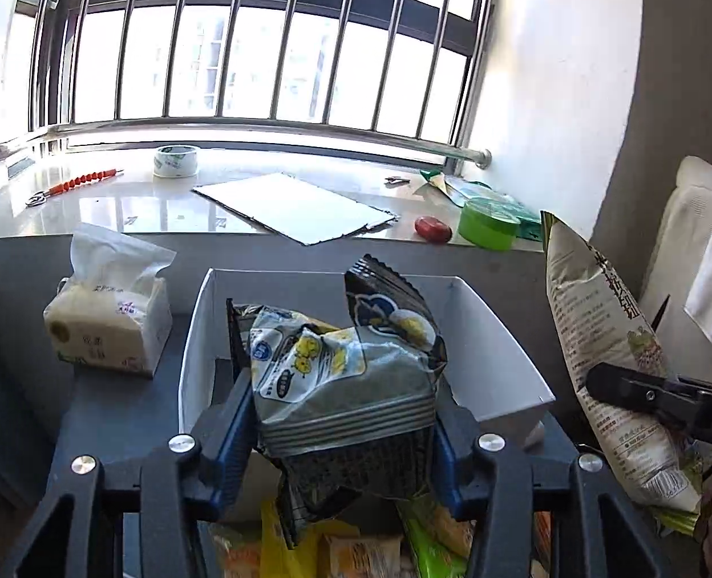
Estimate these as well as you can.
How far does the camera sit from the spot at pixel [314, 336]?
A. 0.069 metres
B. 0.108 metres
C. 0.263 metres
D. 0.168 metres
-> B
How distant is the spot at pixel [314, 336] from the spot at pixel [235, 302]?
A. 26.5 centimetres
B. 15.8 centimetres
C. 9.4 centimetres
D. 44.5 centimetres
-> A
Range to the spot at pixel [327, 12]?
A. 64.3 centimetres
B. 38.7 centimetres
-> A
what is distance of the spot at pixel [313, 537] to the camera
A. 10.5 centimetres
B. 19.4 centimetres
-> B
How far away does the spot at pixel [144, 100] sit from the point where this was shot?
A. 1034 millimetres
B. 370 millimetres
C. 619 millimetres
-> C
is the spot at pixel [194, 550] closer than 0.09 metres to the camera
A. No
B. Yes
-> B
